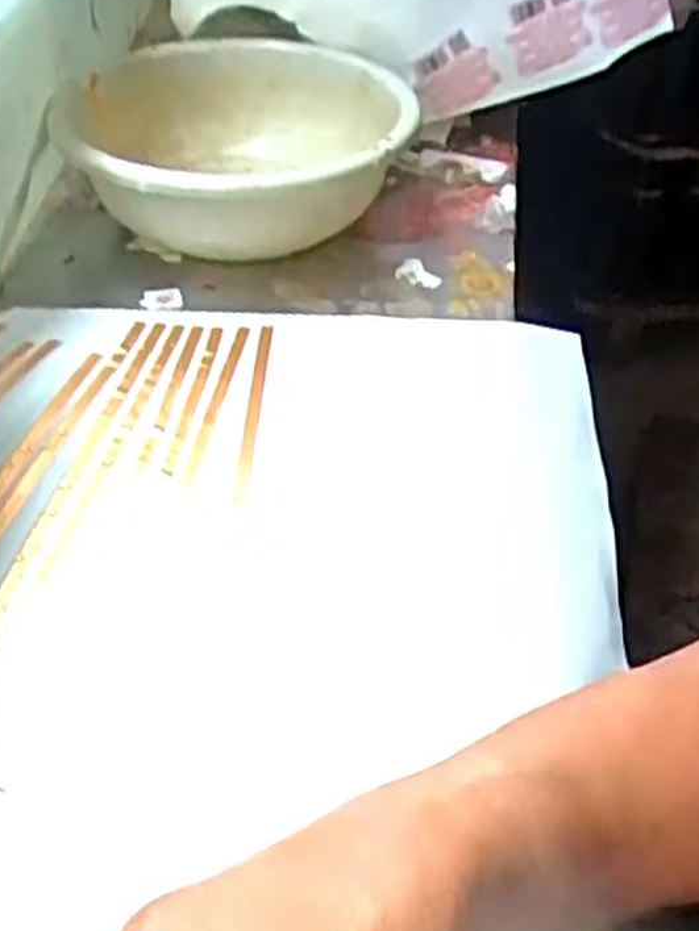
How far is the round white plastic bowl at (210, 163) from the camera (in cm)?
58.2
